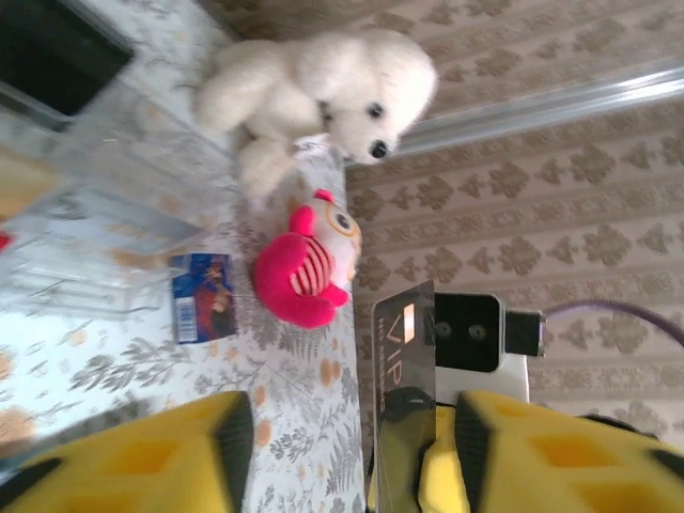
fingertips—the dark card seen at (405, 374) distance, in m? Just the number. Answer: 0.036
